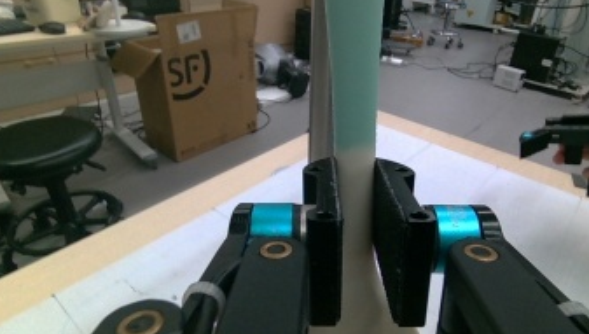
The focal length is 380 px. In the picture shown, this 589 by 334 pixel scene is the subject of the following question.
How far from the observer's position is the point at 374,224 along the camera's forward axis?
0.304 feet

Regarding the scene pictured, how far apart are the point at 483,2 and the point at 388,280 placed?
4.98 m

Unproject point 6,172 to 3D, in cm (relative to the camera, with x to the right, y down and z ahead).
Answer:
(-71.9, 1.4, 98.2)

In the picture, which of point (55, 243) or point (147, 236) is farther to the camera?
point (55, 243)

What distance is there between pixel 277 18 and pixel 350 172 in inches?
125.53

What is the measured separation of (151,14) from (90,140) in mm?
1526

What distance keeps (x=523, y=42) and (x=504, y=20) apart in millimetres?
1826

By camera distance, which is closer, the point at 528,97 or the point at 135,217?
the point at 135,217

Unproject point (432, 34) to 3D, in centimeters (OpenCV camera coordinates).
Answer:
(144.8, -138.9, 388.5)

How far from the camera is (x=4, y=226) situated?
1.32 metres

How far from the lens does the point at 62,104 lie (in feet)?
6.87

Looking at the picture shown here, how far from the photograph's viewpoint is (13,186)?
104.7 centimetres

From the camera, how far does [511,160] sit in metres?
0.68

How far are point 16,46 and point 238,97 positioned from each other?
0.91 metres

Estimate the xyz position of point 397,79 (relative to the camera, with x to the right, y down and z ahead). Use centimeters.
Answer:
(81.3, -68.5, 293.3)

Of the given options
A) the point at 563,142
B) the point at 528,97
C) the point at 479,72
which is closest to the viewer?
the point at 563,142

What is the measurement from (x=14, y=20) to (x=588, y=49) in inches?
143.57

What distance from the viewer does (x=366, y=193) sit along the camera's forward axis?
0.09 metres

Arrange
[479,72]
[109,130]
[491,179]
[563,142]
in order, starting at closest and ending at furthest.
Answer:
[563,142], [491,179], [109,130], [479,72]

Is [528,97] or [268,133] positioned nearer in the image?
[268,133]

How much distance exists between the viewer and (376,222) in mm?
91

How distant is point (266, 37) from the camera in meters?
3.04

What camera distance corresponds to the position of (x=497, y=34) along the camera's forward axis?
14.139 ft
